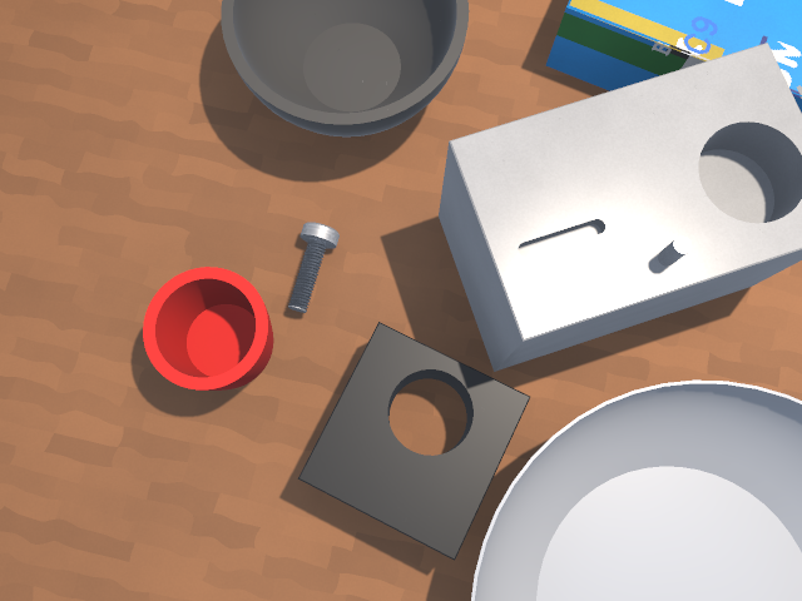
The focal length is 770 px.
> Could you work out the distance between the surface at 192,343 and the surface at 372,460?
Roughly 9.0 cm
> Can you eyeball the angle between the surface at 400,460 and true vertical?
Roughly 90°
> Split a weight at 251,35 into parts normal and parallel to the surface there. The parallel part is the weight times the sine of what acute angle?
Roughly 68°
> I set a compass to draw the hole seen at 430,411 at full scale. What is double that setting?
Roughly 3.1 cm
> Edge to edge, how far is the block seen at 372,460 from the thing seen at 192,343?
Roughly 3.2 cm
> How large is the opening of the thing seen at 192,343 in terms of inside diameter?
Roughly 3.6 cm
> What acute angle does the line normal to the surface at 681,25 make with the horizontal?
Roughly 90°
